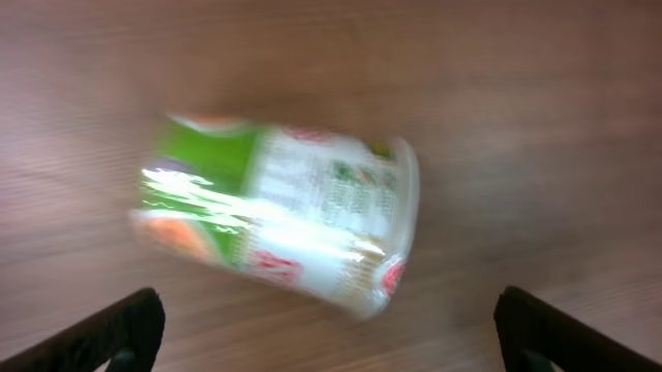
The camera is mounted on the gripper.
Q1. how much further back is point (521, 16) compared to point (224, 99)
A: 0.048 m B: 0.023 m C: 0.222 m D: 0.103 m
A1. A: 0.048 m

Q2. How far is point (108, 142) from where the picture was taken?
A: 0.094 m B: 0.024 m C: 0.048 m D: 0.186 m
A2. D: 0.186 m

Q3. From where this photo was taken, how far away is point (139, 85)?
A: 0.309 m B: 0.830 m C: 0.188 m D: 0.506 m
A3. C: 0.188 m

